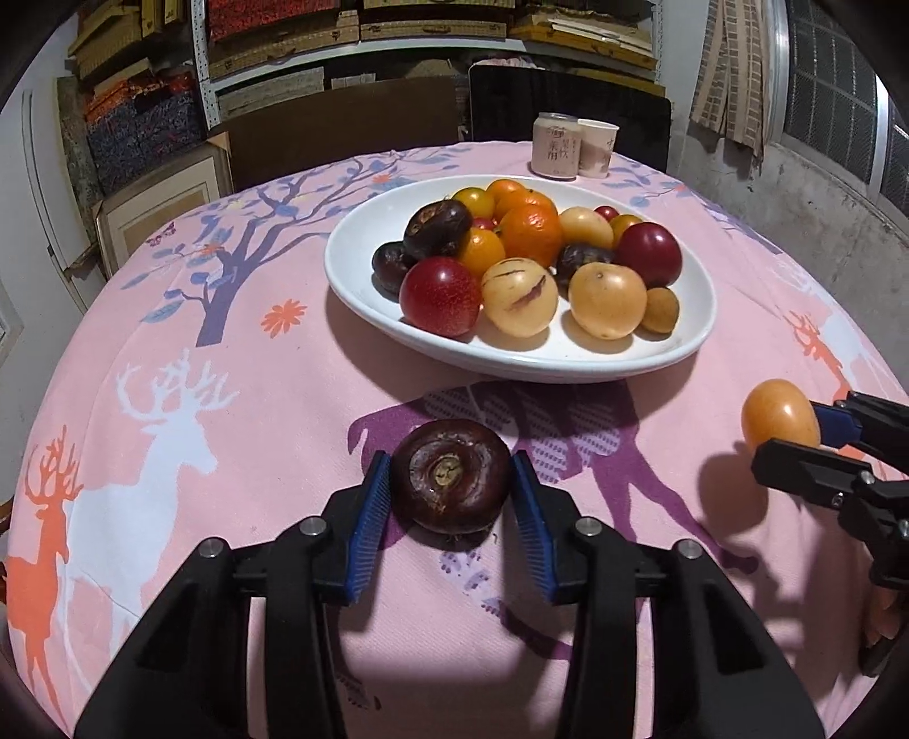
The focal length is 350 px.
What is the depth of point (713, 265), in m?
0.248
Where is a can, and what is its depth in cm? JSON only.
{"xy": [557, 134], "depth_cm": 34.9}
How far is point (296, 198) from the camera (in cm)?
37.5
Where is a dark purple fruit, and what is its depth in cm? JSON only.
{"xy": [449, 468], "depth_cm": 11.3}
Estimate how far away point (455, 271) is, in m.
0.155
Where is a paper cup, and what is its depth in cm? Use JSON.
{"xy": [597, 134], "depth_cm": 36.0}
